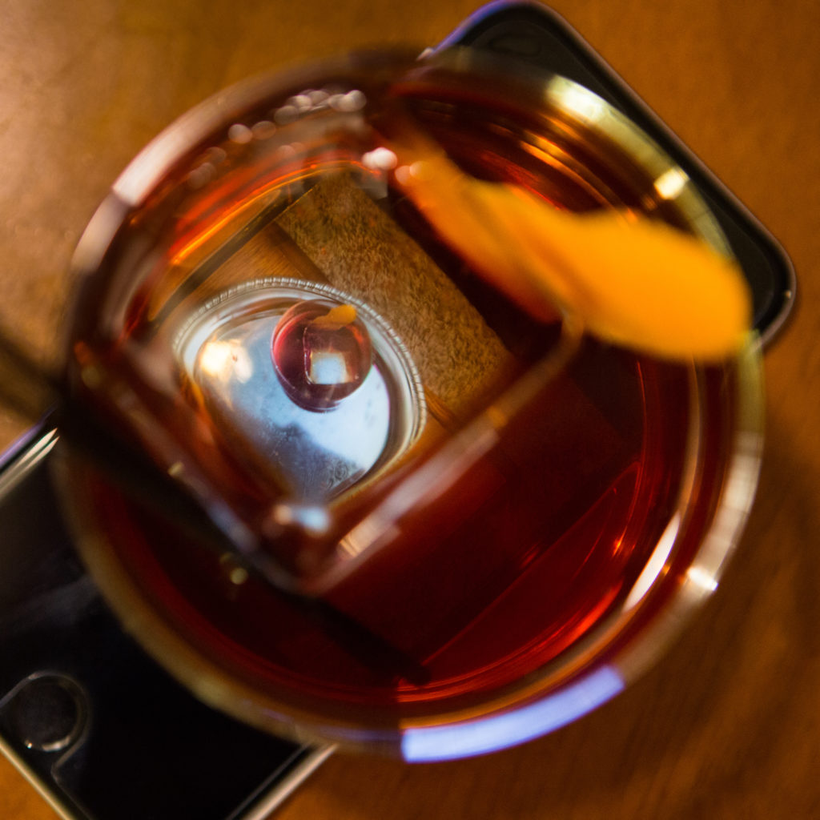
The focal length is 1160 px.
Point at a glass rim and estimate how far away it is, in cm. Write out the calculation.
Location: (571, 673)
Edges: (369, 58), (502, 747)
Size in pixels = √((502 − 369)² + (747 − 58)²) = 702 px
True size ≈ 7.9 cm
Depth = focal length × true size ÷ size in pixels = 1160 × 7.9 ÷ 702 = 13.1 cm
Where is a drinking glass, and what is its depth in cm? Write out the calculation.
Location: (396, 416)
Edges: (219, 97), (564, 721)
Size in pixels = √((564 − 219)² + (721 − 97)²) = 713 px
True size ≈ 8.8 cm
Depth = focal length × true size ÷ size in pixels = 1160 × 8.8 ÷ 713 = 14.3 cm
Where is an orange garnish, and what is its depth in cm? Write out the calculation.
Location: (584, 263)
Edges: (398, 181), (747, 331)
Size in pixels = √((747 − 398)² + (331 − 181)²) = 380 px
True size ≈ 4.9 cm
Depth = focal length × true size ÷ size in pixels = 1160 × 4.9 ÷ 380 = 15.0 cm
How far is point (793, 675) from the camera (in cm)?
15.5
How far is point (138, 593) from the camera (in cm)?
12.9
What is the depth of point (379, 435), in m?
0.145
